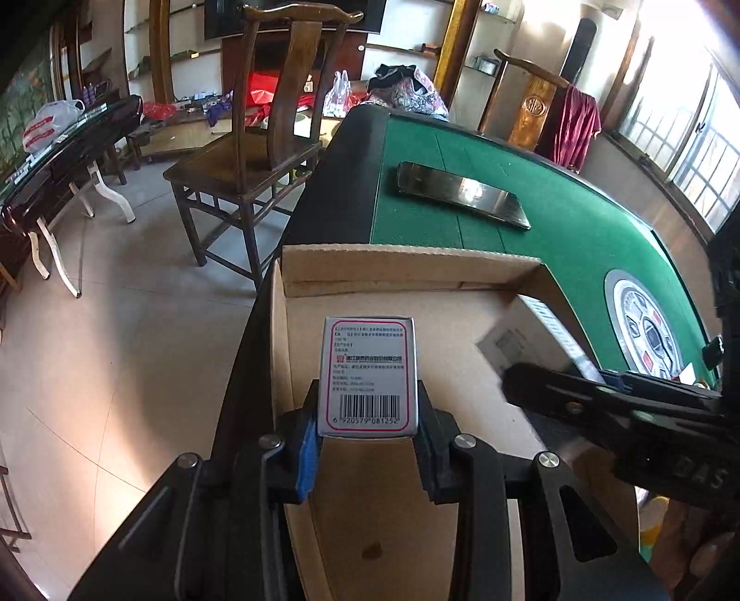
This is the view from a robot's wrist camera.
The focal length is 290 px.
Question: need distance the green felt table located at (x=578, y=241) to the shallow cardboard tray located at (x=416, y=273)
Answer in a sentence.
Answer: A string stretched from the green felt table located at (x=578, y=241) to the shallow cardboard tray located at (x=416, y=273) would measure 0.298 meters.

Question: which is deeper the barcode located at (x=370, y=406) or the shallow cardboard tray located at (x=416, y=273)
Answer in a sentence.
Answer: For the barcode located at (x=370, y=406) versus the shallow cardboard tray located at (x=416, y=273), the deeper object is the shallow cardboard tray.

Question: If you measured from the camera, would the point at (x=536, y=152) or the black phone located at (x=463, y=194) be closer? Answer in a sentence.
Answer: For the point at (x=536, y=152) versus the black phone located at (x=463, y=194), closer to the camera is the black phone located at (x=463, y=194).

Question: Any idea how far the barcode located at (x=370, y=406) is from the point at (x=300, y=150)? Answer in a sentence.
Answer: Going straight from the barcode located at (x=370, y=406) to the point at (x=300, y=150) covers 0.968 meters.

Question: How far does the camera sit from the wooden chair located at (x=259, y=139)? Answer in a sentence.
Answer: The wooden chair located at (x=259, y=139) is at a depth of 0.823 meters.

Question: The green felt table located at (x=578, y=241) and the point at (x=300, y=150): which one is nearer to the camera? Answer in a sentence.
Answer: Weighing the green felt table located at (x=578, y=241) against the point at (x=300, y=150) for camera distance, the nearer is the green felt table located at (x=578, y=241).

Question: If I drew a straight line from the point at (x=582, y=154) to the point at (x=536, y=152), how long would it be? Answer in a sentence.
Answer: Measured in 3D, the distance from the point at (x=582, y=154) to the point at (x=536, y=152) is 0.217 meters.

